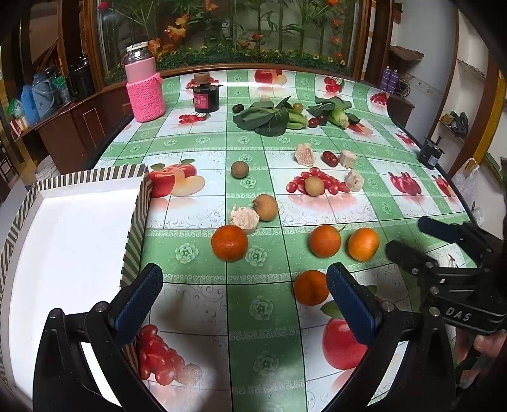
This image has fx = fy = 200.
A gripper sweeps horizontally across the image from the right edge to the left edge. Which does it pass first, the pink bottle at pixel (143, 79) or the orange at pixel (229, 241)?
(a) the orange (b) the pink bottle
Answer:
(a)
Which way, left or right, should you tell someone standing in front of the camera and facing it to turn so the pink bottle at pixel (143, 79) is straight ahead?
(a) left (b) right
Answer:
(b)
